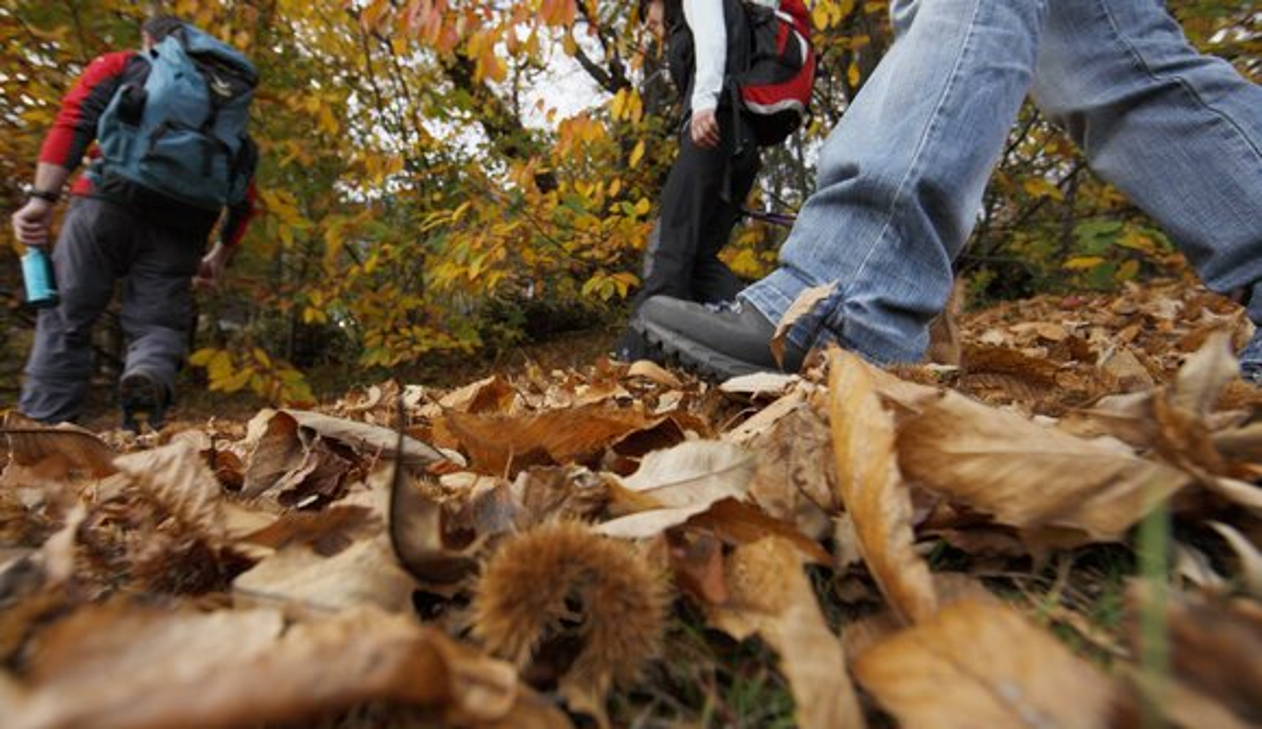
- farther from lens, the teal backpack @ [183, 122] or the hiking shoe @ [712, 338]: The teal backpack
- gripper opening for the hiking shoe @ [712, 338]: 0.10 m
- the teal backpack @ [183, 122] width estimate: 0.39 m
- distance from the hiking shoe @ [712, 338] to the teal backpack @ [183, 122]: 1.82 m
